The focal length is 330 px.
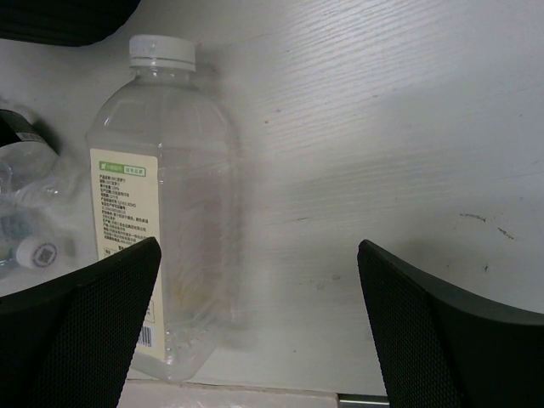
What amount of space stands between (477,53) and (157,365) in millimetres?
282

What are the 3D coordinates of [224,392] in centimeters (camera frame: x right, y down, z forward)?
(-4.6, 17.8, 32.0)

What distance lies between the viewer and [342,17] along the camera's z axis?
209 millimetres

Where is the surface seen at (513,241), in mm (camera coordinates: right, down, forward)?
(153, 21, 209)

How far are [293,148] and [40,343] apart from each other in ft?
0.636

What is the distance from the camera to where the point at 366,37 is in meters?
0.207

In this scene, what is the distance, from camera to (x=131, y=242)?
0.206 meters

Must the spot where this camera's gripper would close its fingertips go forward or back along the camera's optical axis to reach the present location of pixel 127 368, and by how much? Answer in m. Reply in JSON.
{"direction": "back", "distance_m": 0.031}

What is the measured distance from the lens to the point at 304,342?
0.279m

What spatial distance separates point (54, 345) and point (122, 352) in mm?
39

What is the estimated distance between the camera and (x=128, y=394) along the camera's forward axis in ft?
1.220

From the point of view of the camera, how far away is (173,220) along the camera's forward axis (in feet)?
0.661

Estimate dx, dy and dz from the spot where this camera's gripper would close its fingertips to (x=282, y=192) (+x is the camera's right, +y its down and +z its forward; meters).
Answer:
(0.014, -0.029, 0.102)

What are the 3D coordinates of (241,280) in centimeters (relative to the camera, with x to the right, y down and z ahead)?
(-2.6, 6.1, 28.4)

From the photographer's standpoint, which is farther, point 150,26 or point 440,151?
point 150,26

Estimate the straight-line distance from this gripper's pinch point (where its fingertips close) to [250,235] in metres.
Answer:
0.121

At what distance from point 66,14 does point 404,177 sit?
247 mm

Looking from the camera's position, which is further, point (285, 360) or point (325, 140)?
point (285, 360)

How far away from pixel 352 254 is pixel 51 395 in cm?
20.1

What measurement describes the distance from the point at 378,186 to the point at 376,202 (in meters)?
0.011

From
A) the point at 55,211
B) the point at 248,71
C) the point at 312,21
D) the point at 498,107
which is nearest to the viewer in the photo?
the point at 498,107

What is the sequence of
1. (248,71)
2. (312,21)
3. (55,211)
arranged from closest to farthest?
(312,21) < (248,71) < (55,211)

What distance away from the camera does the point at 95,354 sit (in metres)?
0.098

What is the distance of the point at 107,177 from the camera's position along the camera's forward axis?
200 mm

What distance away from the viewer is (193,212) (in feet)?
0.707

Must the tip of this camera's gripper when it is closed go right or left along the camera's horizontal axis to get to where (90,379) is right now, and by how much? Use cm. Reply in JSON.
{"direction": "left", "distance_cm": 4.6}

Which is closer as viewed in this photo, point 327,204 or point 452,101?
point 452,101
